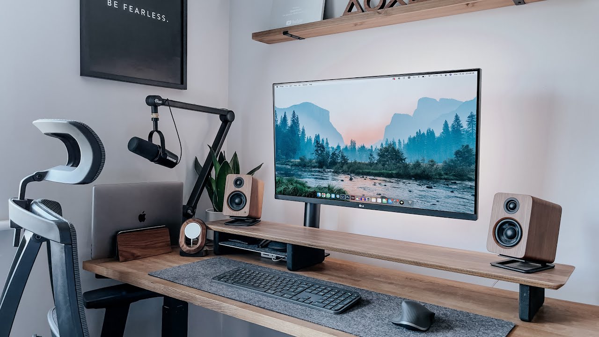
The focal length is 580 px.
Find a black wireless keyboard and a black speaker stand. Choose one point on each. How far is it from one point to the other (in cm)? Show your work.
Black wireless keyboard: pixel (290, 289), depth ≈ 156.1 cm
Black speaker stand: pixel (522, 265), depth ≈ 148.9 cm
Gap across the image ≈ 60.0 cm
Depth gap = 156.1 - 148.9 = 7.2 cm
Total distance = √(gap across the image² + depth gap²) = √(60.0² + 7.2²) = 60.4 cm
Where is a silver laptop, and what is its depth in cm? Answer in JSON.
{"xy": [134, 211], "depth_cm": 194.4}
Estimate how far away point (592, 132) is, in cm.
165.3
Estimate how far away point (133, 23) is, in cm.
207.7
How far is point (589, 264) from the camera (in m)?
1.66
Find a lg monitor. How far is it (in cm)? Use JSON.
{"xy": [380, 142], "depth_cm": 176.2}
